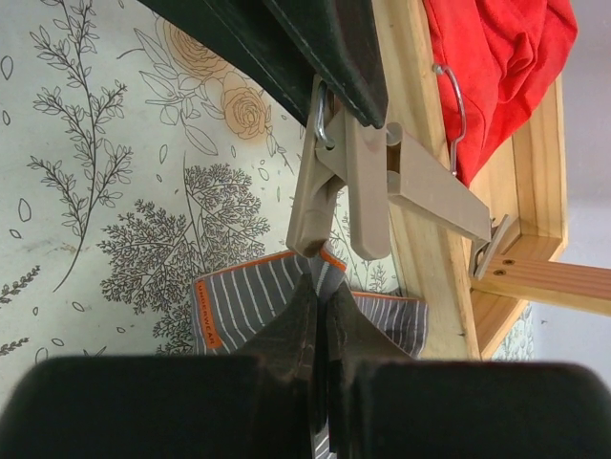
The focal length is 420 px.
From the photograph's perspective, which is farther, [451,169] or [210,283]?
[451,169]

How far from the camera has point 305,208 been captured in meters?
0.126

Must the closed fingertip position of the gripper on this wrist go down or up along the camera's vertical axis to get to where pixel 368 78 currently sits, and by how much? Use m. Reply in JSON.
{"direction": "up", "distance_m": 0.060}

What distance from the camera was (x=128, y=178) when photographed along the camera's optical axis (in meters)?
0.186

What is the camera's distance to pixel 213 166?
0.697 feet

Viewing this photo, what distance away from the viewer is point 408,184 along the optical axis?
160 millimetres

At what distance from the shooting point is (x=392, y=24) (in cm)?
23.5

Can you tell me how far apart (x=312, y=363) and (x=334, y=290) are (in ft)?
0.169

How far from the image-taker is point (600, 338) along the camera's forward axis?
514mm

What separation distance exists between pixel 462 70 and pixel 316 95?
0.598ft

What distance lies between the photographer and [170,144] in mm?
197

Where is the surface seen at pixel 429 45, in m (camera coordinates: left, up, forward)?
(-0.071, 0.106, 0.236)

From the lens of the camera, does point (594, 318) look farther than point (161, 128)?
Yes

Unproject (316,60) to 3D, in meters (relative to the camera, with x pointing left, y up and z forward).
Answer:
(-0.003, 0.043, 0.105)

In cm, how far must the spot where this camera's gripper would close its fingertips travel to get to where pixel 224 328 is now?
5.2

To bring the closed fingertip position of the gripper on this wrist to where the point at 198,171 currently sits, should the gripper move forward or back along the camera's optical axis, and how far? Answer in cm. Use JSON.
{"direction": "forward", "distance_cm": 5.8}

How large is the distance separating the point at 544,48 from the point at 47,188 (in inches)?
14.82

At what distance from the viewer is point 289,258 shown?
16.1 cm

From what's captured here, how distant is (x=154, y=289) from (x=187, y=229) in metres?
0.032

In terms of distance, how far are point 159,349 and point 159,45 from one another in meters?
0.141

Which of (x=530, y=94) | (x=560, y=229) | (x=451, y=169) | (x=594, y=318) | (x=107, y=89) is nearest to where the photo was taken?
(x=107, y=89)

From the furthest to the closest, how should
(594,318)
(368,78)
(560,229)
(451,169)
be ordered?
(594,318), (560,229), (451,169), (368,78)

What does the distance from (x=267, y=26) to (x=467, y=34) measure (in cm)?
19.5

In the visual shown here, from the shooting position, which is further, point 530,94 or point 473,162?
point 530,94

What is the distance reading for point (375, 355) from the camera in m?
0.077

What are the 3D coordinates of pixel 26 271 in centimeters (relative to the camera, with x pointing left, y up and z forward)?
(10.8, -1.6, 16.4)

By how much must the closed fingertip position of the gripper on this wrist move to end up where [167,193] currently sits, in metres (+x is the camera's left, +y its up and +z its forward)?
(0.071, 0.036, 0.049)
